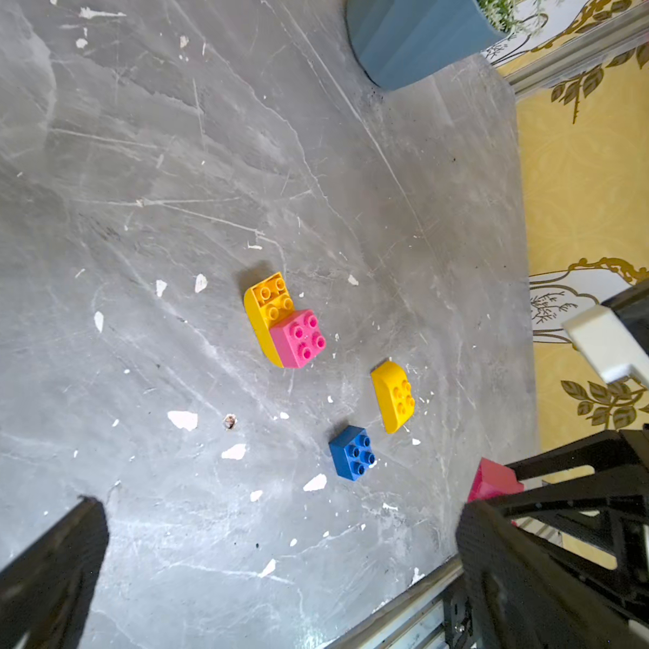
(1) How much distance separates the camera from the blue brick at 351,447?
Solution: 317 mm
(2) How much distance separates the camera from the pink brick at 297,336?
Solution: 264 mm
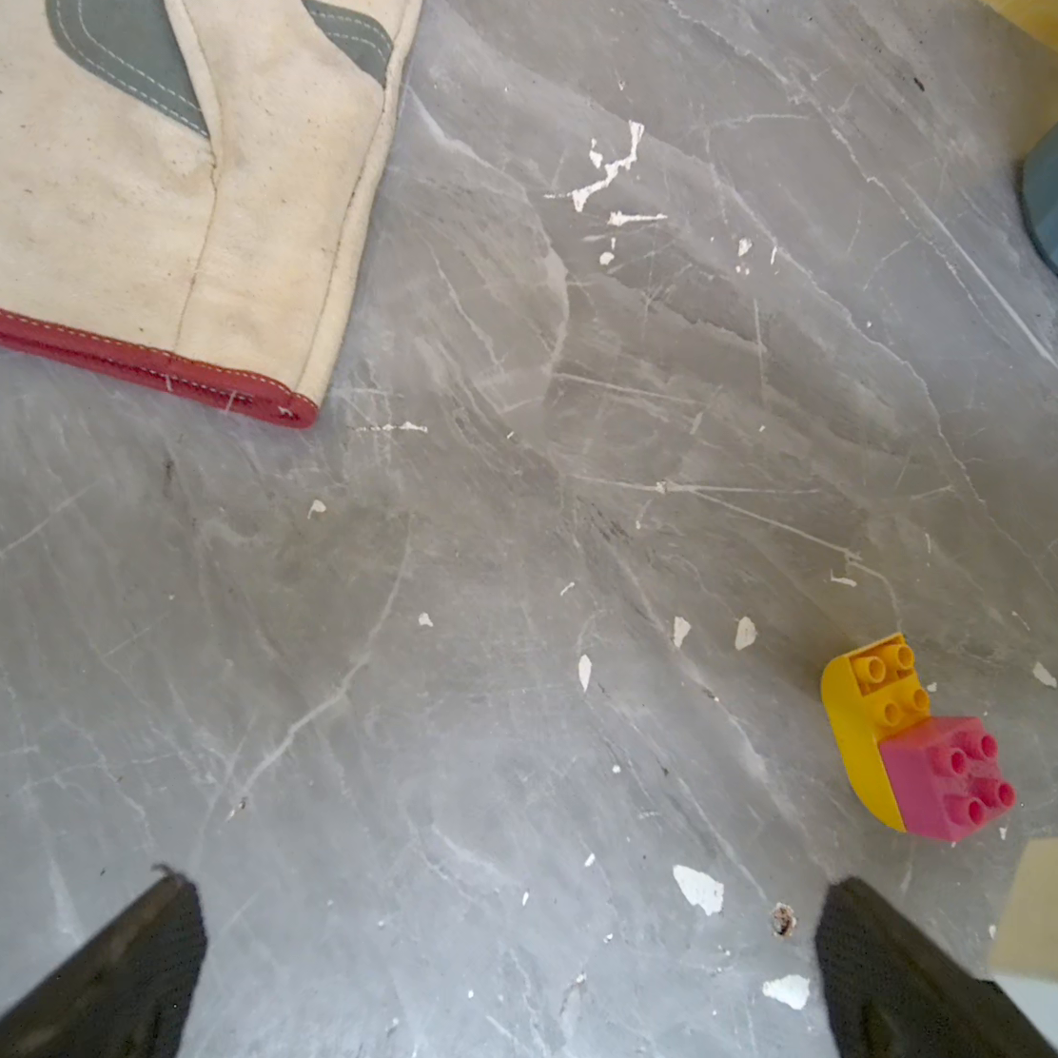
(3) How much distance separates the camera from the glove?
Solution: 198 mm
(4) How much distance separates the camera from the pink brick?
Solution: 222 mm
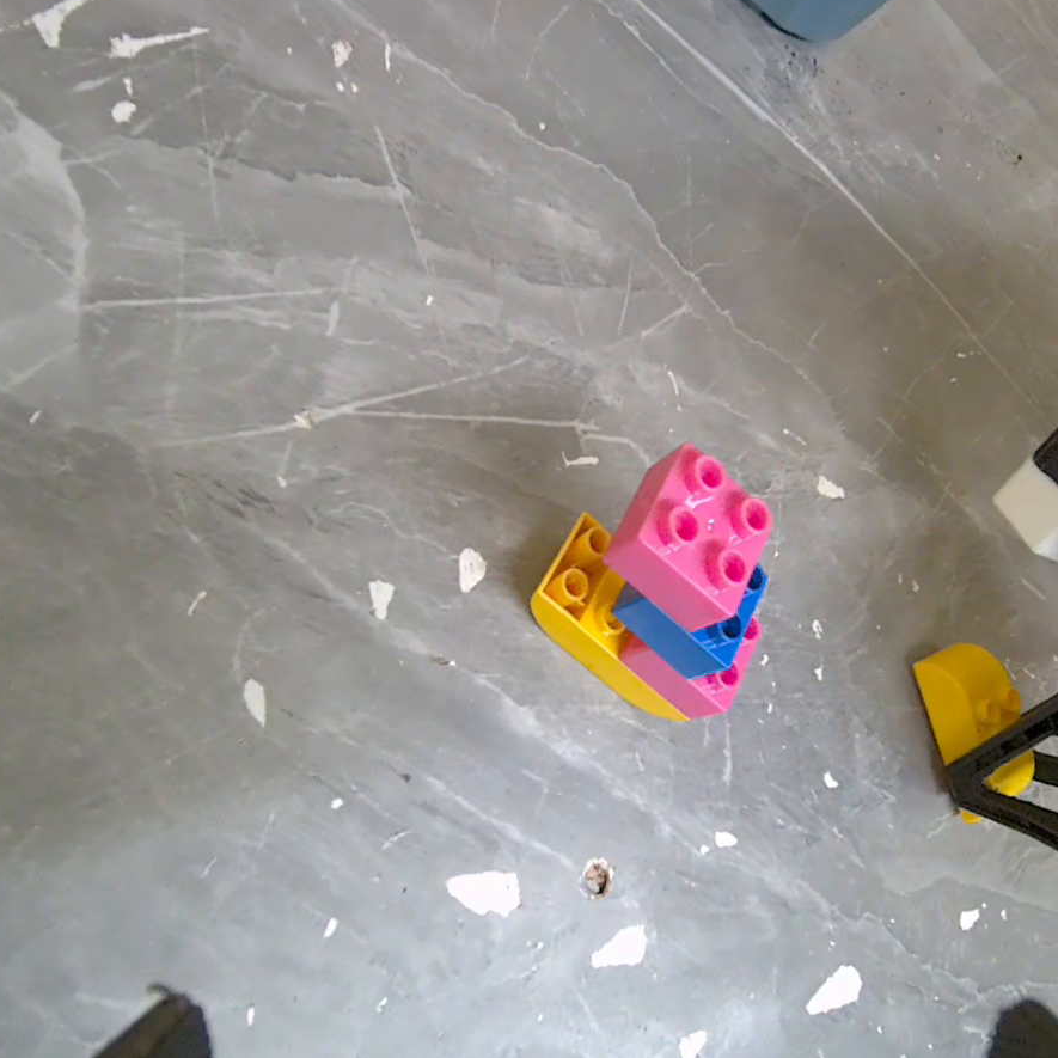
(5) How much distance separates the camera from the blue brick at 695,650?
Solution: 222 mm
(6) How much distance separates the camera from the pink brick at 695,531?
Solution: 195 mm
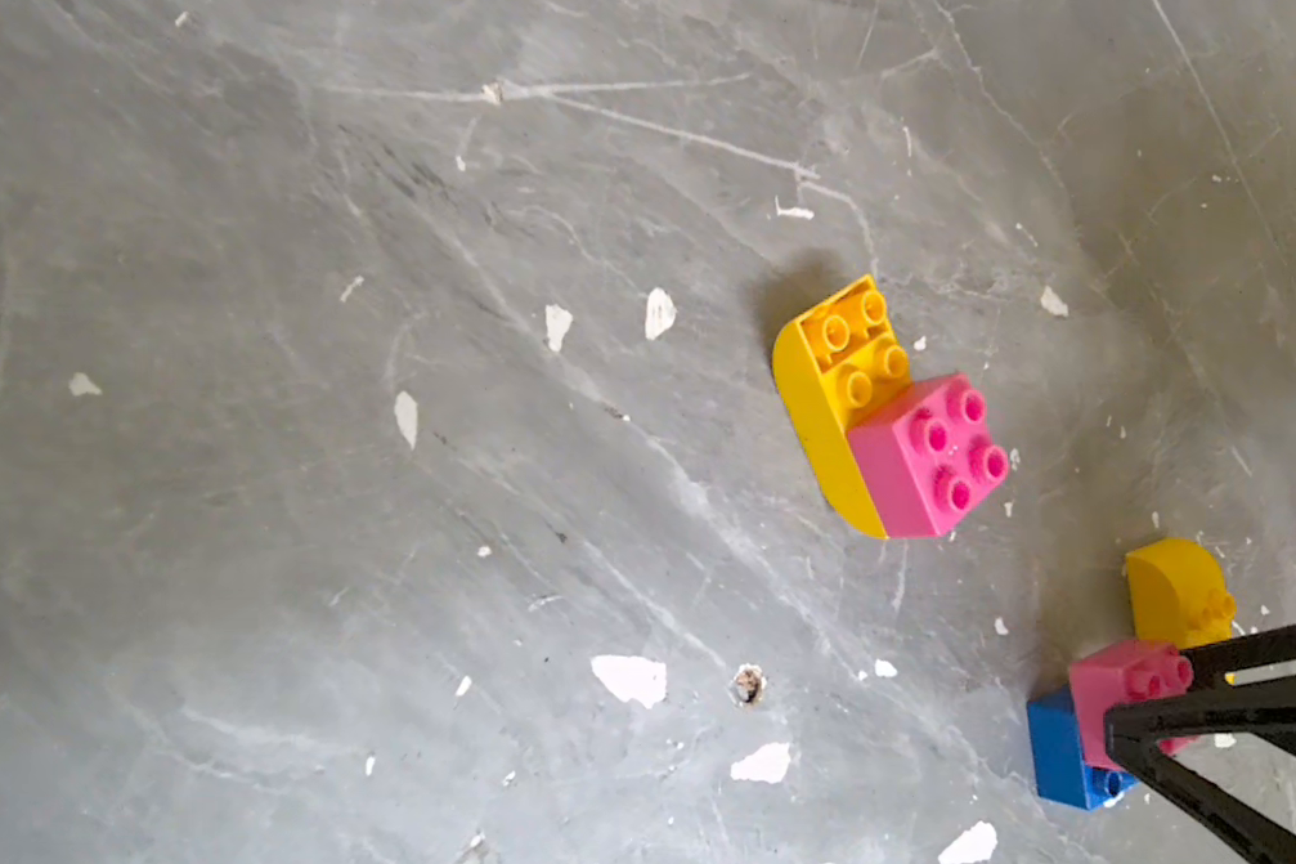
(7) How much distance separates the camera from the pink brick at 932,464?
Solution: 226 mm
